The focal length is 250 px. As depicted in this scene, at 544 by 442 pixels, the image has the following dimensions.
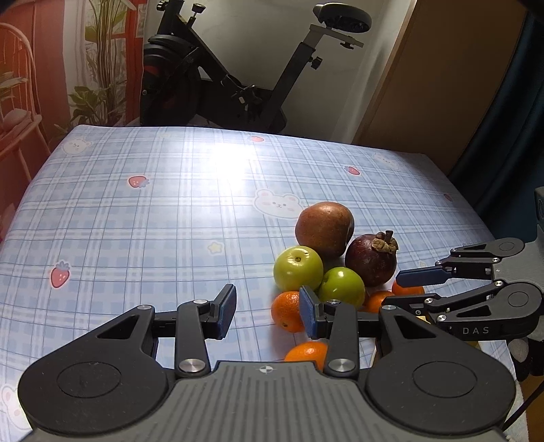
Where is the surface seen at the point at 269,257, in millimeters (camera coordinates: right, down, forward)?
(-2, 26, 257)

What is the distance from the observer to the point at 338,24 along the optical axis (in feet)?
1.922

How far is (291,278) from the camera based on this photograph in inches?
8.34

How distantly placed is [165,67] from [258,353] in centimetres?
103.0

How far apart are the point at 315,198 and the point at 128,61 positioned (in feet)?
2.696

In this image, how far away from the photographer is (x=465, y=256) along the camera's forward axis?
7.70 inches

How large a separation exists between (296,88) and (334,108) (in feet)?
0.666

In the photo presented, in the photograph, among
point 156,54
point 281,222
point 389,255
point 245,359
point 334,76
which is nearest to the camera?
point 245,359

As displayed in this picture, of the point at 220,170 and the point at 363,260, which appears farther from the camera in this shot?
the point at 220,170

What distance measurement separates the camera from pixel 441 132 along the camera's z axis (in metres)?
0.527

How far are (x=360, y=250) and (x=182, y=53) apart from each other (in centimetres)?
96.6

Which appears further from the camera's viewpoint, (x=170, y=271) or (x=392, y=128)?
(x=392, y=128)

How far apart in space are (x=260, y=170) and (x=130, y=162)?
18.7 centimetres

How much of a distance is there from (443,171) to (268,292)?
0.674 m

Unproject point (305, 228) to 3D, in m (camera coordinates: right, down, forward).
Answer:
(0.034, -0.003, 0.246)

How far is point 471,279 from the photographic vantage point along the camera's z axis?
30.7cm

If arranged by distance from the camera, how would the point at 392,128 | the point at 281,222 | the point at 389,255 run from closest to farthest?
the point at 389,255
the point at 281,222
the point at 392,128

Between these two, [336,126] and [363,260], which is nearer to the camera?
[363,260]

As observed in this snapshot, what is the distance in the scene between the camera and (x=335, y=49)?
0.816 metres

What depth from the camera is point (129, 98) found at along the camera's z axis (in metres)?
0.752

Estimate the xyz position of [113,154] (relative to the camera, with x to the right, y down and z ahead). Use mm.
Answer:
(-230, -112, 305)

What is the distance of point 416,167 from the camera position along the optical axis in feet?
1.676

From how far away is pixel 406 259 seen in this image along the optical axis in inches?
11.87
